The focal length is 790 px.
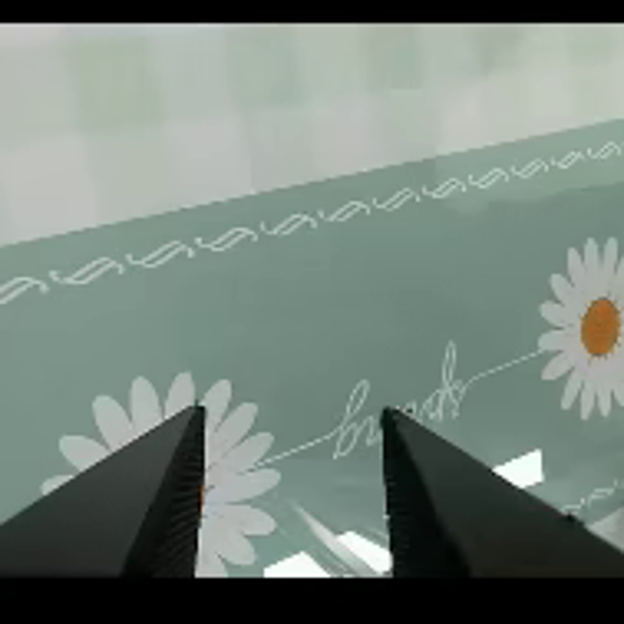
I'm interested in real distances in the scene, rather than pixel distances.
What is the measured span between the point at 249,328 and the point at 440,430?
14.2 cm

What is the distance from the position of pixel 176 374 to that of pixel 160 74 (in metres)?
0.137

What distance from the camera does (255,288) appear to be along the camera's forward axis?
15.31 inches

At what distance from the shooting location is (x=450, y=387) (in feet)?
1.520

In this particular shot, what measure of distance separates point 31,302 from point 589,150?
36.2 cm

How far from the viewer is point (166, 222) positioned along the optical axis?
0.362m

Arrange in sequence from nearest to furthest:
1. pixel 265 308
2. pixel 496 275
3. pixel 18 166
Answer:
pixel 18 166, pixel 265 308, pixel 496 275

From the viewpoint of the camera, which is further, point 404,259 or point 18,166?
point 404,259

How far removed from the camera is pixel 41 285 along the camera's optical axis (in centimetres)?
33.4

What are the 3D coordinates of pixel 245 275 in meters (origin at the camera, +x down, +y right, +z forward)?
(-0.018, -0.032, 0.386)

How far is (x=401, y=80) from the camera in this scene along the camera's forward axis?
42.8 centimetres

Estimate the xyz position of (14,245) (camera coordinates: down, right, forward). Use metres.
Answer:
(-0.027, -0.123, 0.327)

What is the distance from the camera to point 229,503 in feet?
1.275

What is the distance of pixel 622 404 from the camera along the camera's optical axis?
0.549 metres

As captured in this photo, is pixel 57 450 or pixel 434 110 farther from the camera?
pixel 434 110

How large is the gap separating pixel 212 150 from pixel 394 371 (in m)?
0.158

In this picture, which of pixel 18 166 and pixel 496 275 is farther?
pixel 496 275

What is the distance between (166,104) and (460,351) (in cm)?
22.0

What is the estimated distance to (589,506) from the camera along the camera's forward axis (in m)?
0.537

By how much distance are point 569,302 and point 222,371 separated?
0.250m

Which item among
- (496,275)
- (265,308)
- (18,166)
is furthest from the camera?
(496,275)

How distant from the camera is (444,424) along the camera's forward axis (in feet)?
1.518

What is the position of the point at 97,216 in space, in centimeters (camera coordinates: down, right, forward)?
(-4.2, -9.4, 34.5)
